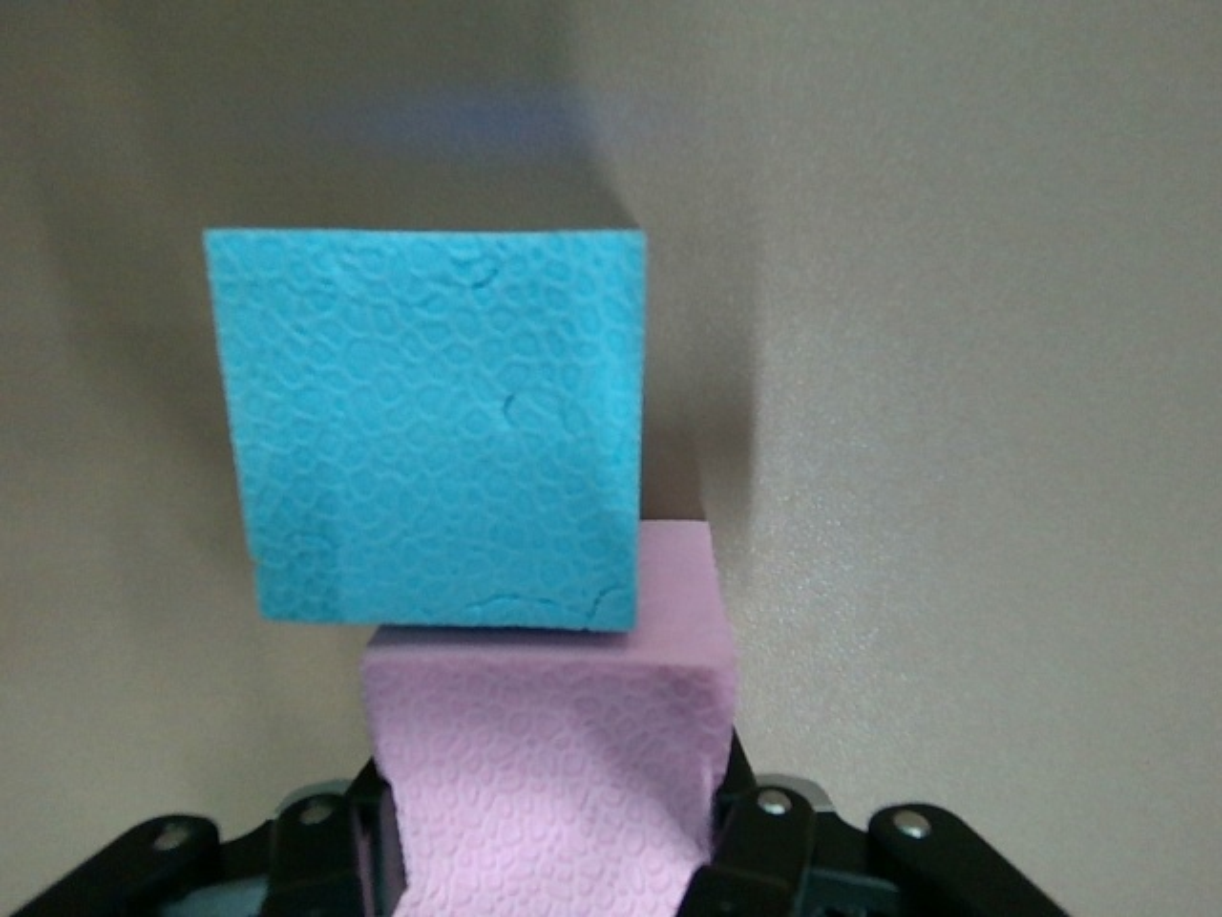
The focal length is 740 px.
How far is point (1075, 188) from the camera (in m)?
0.152
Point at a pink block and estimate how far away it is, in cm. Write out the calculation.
Pixel: (554, 763)
Endpoints: (377, 759), (733, 708)
Span in the image = √((733 - 377)² + (759 - 708)²) = 360 px
Physical span ≈ 5.7 cm
Depth = focal length · physical span / span in the image = 740 · 5.7 / 360 = 11.7 cm
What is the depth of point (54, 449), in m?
0.174
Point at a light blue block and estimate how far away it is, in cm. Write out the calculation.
Pixel: (434, 386)
Endpoints: (232, 428), (639, 430)
Span in the image = √((639 - 232)² + (430 - 428)²) = 407 px
Physical span ≈ 6.0 cm
Depth = focal length · physical span / span in the image = 740 · 6.0 / 407 = 10.9 cm
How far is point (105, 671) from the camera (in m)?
0.191
